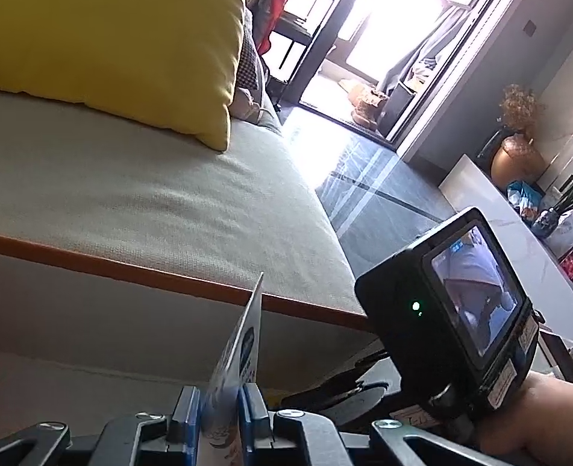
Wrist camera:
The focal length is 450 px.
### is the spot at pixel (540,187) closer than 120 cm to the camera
No

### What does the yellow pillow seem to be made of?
It seems to be made of woven fabric.

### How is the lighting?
Bright daylight comes in from the back, leaving the nearby gripper and device darker.

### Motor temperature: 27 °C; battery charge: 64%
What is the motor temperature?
27 °C

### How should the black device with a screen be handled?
Gently, without pressing the screen

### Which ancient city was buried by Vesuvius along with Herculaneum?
Pompeii

